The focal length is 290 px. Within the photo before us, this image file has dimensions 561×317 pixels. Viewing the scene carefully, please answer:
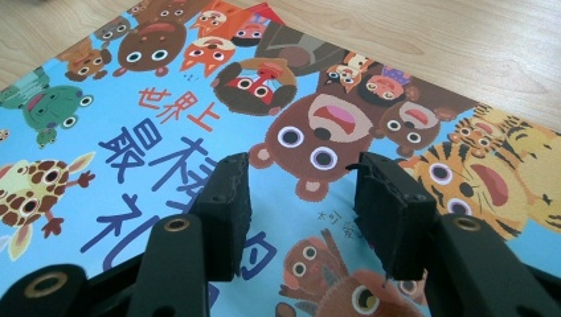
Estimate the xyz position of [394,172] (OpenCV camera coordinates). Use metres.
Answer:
(0.032, 0.004, 0.079)

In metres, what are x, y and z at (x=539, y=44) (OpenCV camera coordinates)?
(0.159, -0.070, 0.175)

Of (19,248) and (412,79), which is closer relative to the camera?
(19,248)

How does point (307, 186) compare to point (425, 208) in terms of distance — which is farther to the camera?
point (307, 186)

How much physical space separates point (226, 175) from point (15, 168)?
12.6cm

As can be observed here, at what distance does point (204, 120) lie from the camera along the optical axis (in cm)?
13.9

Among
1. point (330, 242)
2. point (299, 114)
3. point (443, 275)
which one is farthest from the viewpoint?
point (299, 114)

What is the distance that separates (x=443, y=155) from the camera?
0.387 feet

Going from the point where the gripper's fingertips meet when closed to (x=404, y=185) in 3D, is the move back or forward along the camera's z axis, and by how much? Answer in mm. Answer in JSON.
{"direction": "back", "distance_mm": 40}

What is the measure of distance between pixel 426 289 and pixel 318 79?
0.106 metres

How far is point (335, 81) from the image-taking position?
5.70 inches

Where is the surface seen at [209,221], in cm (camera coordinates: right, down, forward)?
(-1.5, 1.4, 6.3)

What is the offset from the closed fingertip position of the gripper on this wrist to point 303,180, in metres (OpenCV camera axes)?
(0.001, 0.002, 0.006)

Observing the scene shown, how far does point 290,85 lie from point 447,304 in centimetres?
11.3

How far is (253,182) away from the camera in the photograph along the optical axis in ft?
0.392

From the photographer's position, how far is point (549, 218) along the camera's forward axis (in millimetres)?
101

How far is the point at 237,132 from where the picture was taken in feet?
0.439

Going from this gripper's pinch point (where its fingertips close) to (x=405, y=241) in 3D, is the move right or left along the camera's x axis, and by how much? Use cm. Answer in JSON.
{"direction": "right", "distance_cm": 2.2}

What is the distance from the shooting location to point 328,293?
9.6 cm

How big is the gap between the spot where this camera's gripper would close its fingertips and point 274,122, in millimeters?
34

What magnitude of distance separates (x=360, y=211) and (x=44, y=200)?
133 millimetres

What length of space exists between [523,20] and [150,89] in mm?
238

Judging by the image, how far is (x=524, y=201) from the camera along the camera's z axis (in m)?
0.105

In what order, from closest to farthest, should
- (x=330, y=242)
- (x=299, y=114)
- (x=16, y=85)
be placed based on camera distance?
(x=330, y=242)
(x=299, y=114)
(x=16, y=85)

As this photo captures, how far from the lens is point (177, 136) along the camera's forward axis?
13.6cm

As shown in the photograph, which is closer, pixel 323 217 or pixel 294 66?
pixel 323 217

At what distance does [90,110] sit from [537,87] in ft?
0.797
